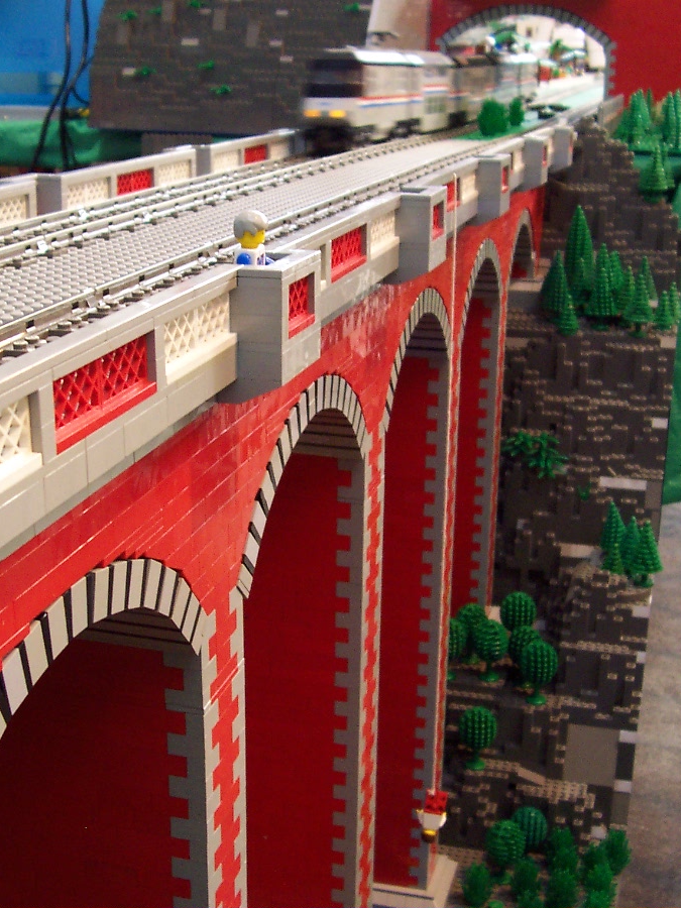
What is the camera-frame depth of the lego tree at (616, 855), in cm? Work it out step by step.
Opposite edges: (610, 829), (623, 870)
Physical size across the view: about 3.8 cm
Size in pixels = sqrt((623 - 610)^2 + (870 - 829)^2) = 43 px
Focal length: about 1290 px
Depth = focal length * physical size / size in pixels = 1290 * 3.8 / 43 = 114.0 cm
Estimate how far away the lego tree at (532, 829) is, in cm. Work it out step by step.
Opposite edges: (522, 806), (540, 847)
Physical size across the view: about 4.1 cm
Size in pixels = sqrt((540 - 522)^2 + (847 - 806)^2) = 45 px
Depth = focal length * physical size / size in pixels = 1290 * 4.1 / 45 = 117.5 cm
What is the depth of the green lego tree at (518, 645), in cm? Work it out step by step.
Opposite edges: (537, 630), (513, 664)
Physical size across the view: about 3.7 cm
Size in pixels = sqrt((537 - 513)^2 + (664 - 630)^2) = 42 px
Depth = focal length * physical size / size in pixels = 1290 * 3.7 / 42 = 113.6 cm
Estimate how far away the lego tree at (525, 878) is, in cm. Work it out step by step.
Opposite edges: (523, 857), (523, 894)
Physical size across the view: about 3.1 cm
Size in pixels = 894 - 857 = 37 px
Depth = focal length * physical size / size in pixels = 1290 * 3.1 / 37 = 108.1 cm
